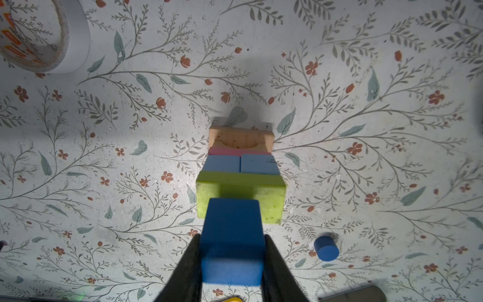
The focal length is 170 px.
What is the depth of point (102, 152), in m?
0.228
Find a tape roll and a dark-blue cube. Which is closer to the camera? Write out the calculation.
Tape roll: pixel (66, 58), depth: about 17.1 cm
Dark-blue cube: pixel (232, 242), depth: about 7.7 cm
Depths: 7.7 < 17.1
Closer: dark-blue cube
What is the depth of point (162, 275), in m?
0.301
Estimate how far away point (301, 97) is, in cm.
19.1
